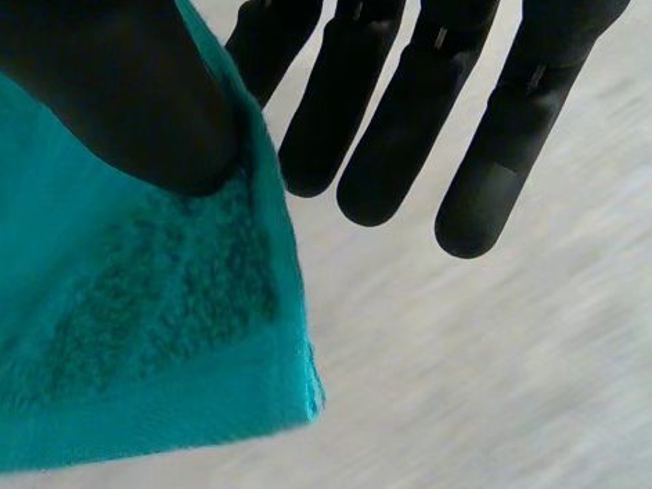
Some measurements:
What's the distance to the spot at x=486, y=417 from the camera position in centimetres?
The spot at x=486, y=417 sits about 48.6 cm away.
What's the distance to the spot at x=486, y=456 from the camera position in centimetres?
The spot at x=486, y=456 sits about 48.5 cm away.
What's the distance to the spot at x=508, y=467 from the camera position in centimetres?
The spot at x=508, y=467 sits about 48.7 cm away.
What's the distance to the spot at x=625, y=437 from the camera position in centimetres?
The spot at x=625, y=437 sits about 50.4 cm away.
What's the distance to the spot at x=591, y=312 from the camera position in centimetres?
The spot at x=591, y=312 sits about 50.6 cm away.
